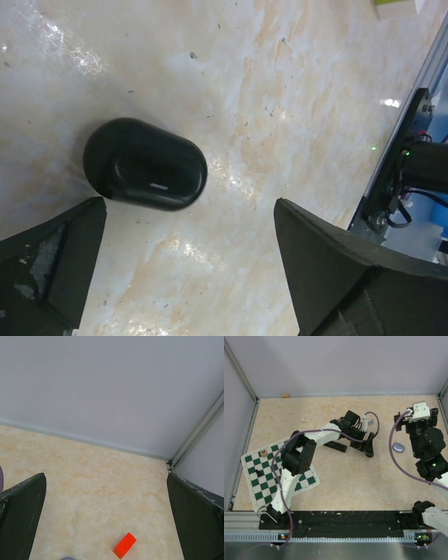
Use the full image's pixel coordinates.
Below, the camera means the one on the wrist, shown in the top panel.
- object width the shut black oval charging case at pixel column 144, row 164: 3.8 centimetres
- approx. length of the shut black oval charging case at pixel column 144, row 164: 6.2 centimetres
